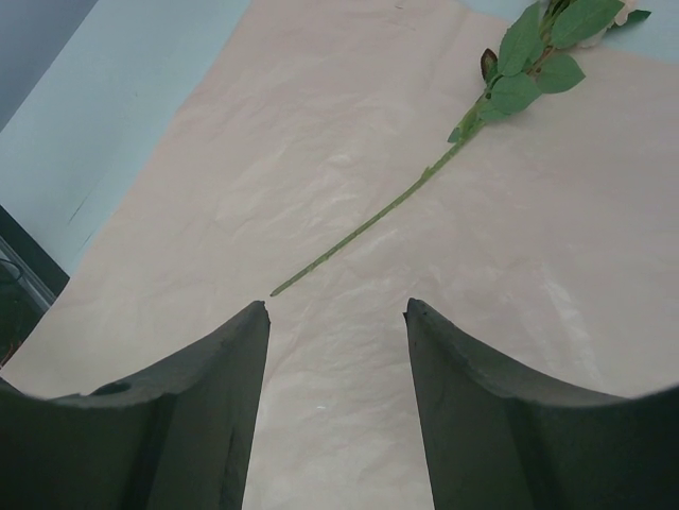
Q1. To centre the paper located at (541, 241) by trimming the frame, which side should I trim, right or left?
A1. left

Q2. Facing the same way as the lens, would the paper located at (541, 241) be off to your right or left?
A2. right

